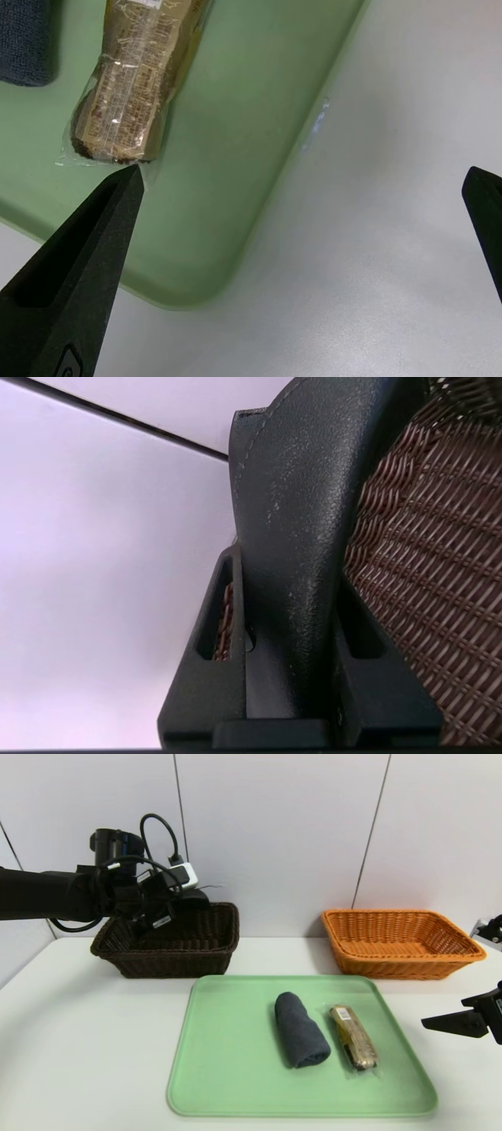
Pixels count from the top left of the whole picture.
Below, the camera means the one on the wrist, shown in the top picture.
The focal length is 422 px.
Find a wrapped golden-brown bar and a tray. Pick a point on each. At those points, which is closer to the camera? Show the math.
Wrapped golden-brown bar: at (135, 73), depth ≈ 20.5 cm
Tray: at (248, 125), depth ≈ 23.1 cm
Compare the depths: 20.5 < 23.1
Closer: wrapped golden-brown bar
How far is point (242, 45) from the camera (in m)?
0.231
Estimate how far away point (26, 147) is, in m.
0.244
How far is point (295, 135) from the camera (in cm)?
22.8
